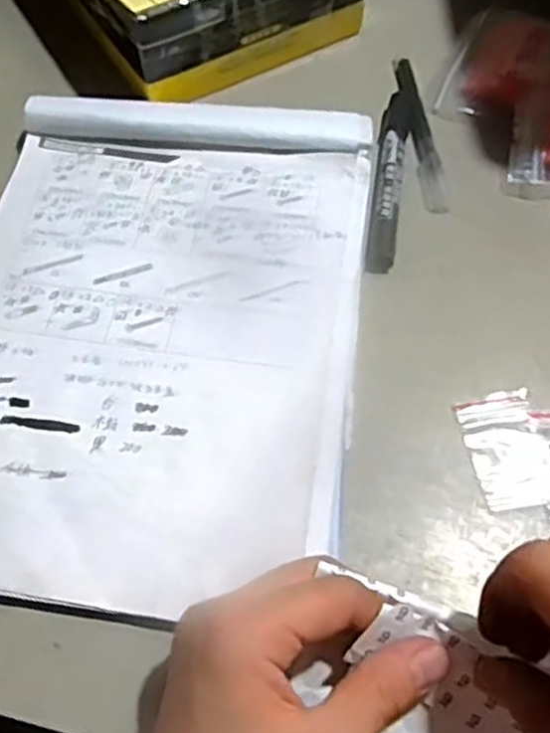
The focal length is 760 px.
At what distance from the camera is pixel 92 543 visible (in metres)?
0.355

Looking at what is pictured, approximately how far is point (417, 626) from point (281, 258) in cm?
21.7

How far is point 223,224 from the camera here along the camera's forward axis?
445 millimetres

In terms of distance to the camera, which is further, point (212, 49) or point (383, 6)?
point (383, 6)

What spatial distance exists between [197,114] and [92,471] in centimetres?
24.1

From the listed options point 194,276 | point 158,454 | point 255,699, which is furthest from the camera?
point 194,276

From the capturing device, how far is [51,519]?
360 millimetres

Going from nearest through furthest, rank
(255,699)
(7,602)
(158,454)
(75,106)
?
(255,699) → (7,602) → (158,454) → (75,106)

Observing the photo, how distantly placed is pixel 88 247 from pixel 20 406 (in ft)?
0.348

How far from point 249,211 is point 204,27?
0.124 m

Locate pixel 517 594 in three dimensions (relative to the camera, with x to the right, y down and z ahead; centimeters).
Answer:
(8.1, 7.6, 26.4)

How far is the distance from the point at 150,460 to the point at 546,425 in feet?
0.652

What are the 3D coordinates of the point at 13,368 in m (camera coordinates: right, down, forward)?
(-0.139, 0.001, 0.399)

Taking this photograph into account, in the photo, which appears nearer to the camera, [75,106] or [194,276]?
[194,276]

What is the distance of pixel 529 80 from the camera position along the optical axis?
19.01 inches

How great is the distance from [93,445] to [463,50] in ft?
1.194

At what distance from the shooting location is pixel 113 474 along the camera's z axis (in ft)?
1.220

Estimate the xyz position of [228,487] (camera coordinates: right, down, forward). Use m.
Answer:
(-0.023, 0.058, 0.368)

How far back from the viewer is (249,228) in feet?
1.457

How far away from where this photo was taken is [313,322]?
41.3 cm

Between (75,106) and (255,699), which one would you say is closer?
(255,699)

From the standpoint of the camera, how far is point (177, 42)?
1.530ft

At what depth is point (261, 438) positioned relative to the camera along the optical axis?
15.00 inches
